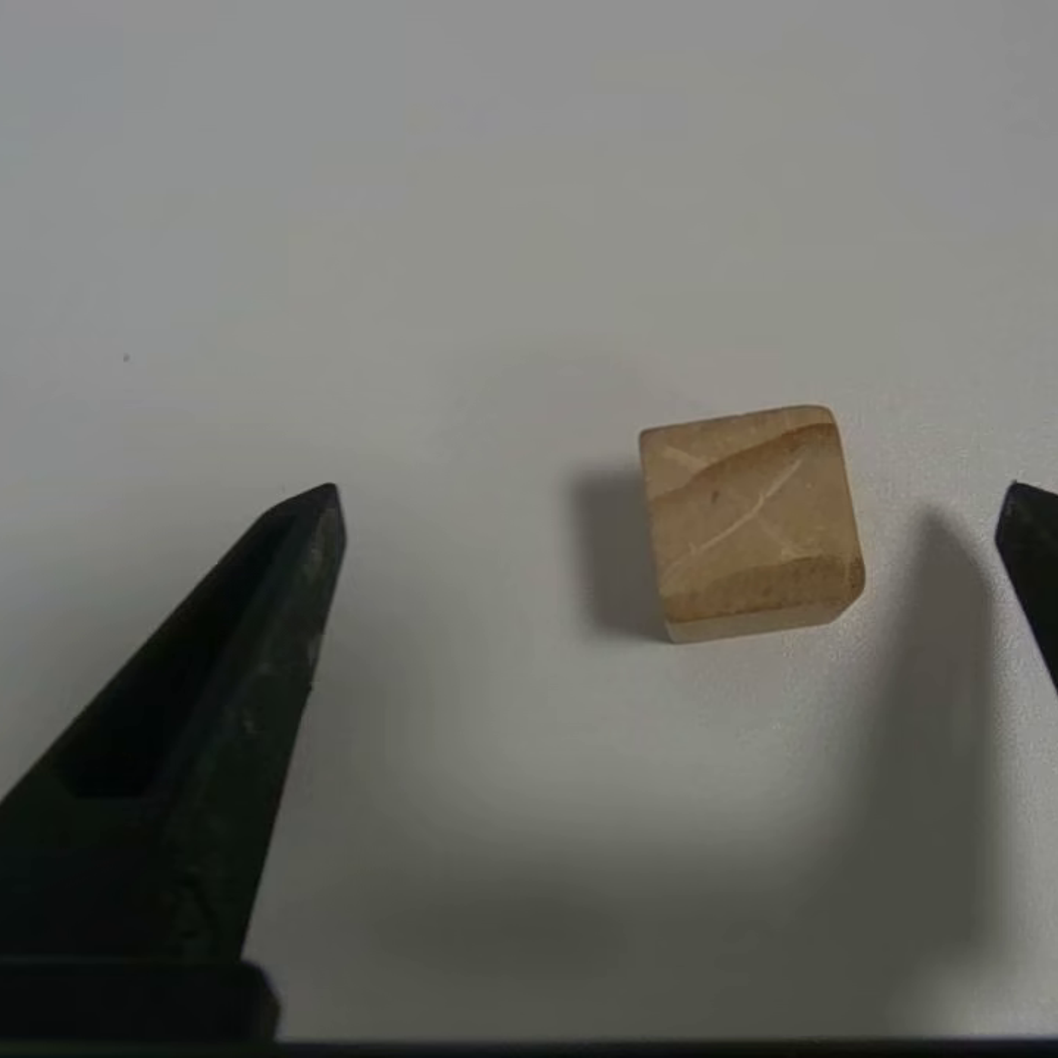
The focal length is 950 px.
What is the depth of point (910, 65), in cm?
15.7
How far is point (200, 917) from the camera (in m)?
0.08
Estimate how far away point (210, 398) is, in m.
0.16
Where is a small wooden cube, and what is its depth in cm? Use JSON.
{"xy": [750, 523], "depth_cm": 11.6}
